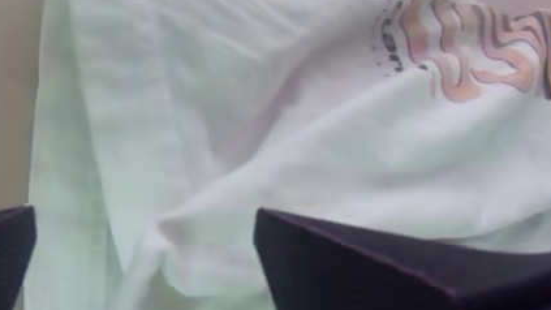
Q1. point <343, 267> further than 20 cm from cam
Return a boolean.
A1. False

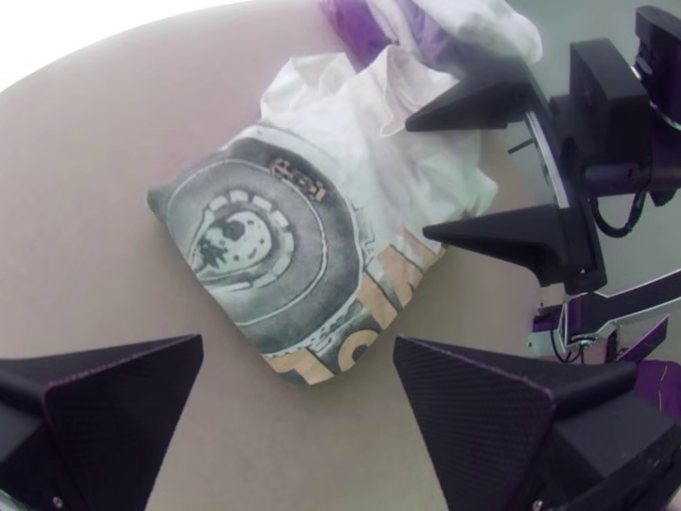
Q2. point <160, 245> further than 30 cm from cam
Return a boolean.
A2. False

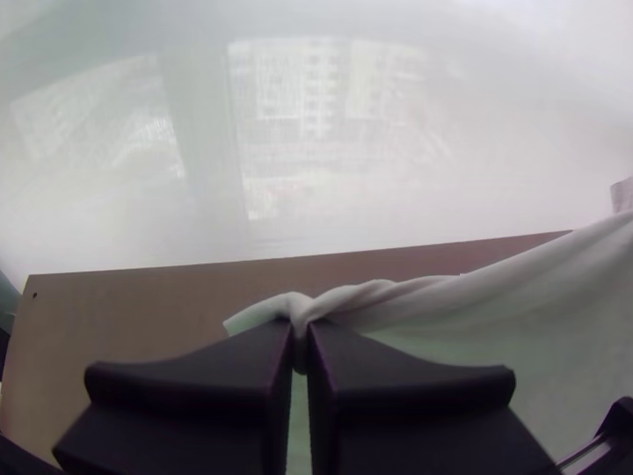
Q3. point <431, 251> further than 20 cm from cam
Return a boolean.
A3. True

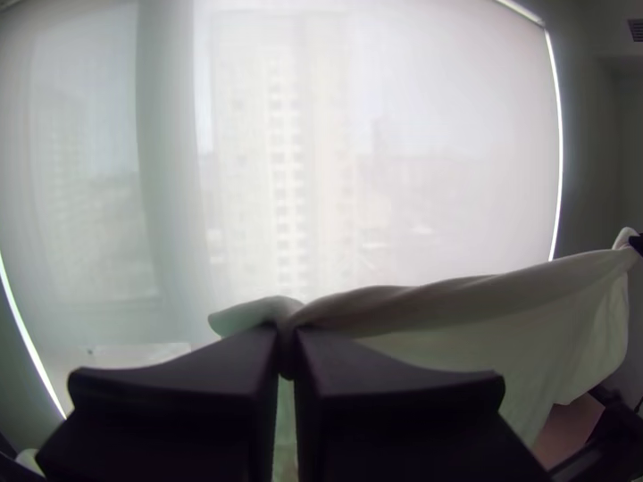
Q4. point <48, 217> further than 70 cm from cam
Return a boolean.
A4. False

